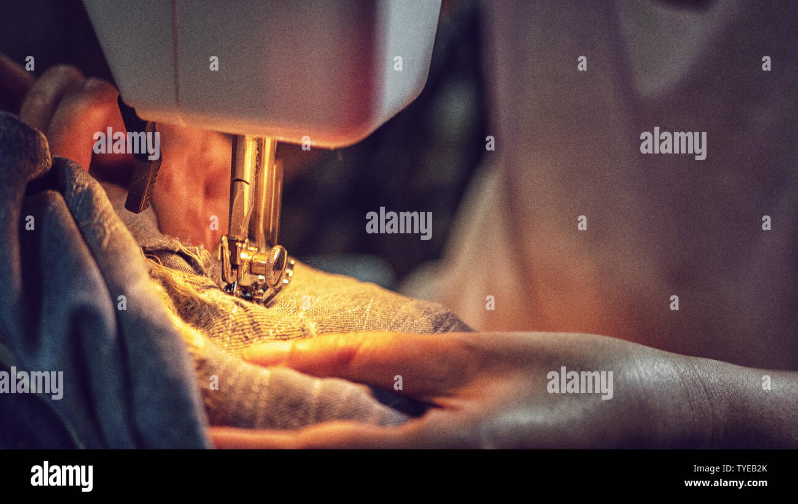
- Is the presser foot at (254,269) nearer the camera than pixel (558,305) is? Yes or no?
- Yes
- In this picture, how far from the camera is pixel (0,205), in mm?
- Approximately 224 millimeters
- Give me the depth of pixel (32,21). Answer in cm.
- Approximately 36.1 centimeters
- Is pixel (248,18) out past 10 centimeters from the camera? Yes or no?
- Yes
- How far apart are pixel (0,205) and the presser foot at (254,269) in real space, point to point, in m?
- Approximately 0.075 meters
